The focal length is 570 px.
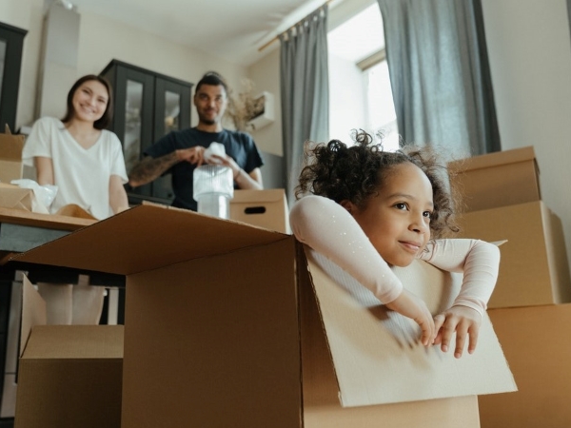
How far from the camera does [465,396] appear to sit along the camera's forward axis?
2.70ft

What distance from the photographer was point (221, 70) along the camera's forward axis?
14.3 ft

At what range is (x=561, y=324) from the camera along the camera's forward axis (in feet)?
5.10

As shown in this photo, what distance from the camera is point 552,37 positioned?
245 centimetres

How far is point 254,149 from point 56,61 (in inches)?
61.7

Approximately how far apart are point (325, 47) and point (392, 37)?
60 centimetres

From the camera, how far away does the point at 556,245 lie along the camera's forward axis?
1836 mm

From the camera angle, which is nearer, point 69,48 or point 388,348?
point 388,348

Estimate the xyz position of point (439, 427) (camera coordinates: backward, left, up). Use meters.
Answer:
(-0.78, -0.20, -0.28)

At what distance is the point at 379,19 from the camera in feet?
11.7

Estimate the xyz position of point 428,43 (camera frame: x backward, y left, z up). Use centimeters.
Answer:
(-287, -70, 84)

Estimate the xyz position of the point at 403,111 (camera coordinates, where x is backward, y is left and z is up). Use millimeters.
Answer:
(-2897, -590, 512)

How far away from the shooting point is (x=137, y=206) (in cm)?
55

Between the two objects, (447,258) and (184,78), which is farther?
(184,78)

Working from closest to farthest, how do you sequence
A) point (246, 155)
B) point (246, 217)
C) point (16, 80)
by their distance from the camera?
point (246, 217) → point (246, 155) → point (16, 80)

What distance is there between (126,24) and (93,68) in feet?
1.47

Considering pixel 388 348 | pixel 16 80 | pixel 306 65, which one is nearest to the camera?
pixel 388 348

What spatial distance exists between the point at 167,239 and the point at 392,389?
31cm

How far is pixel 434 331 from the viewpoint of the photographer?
0.74m

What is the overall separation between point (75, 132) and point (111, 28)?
2000 mm

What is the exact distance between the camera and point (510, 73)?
2586 millimetres

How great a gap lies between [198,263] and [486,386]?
433 millimetres
